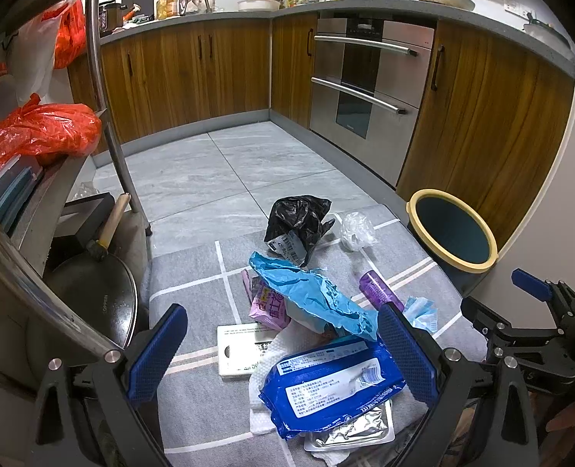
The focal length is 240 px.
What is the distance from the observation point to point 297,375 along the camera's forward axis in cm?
21.3

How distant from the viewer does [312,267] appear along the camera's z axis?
39.4 centimetres

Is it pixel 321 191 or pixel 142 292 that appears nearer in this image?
pixel 142 292

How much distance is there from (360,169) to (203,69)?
40.76 inches

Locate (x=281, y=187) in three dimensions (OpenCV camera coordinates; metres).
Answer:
(-0.022, -0.184, 0.950)

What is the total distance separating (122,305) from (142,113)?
4.046ft

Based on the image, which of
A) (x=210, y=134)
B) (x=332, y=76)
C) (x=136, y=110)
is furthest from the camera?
(x=210, y=134)

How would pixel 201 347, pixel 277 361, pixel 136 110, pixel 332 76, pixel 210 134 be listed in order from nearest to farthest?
pixel 277 361
pixel 201 347
pixel 332 76
pixel 136 110
pixel 210 134

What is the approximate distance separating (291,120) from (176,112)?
68.9 centimetres

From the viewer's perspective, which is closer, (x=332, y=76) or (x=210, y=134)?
(x=332, y=76)

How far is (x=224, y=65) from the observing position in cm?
109.8

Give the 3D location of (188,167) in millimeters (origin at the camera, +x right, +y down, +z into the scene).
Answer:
(-480, -325, 1055)

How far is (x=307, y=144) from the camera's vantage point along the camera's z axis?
1.23 metres

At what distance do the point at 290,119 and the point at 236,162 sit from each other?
46.4 cm

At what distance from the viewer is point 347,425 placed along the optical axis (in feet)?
0.60

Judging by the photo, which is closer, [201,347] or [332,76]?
[201,347]

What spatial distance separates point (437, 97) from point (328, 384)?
736 millimetres

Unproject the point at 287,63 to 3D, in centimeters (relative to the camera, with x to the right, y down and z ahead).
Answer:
(0.6, -94.6, 107.2)

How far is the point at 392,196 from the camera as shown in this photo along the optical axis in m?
0.83

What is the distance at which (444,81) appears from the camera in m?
0.45

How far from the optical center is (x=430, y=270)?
39.2 cm

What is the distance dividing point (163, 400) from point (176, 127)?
1.43 meters

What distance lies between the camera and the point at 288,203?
36.9cm
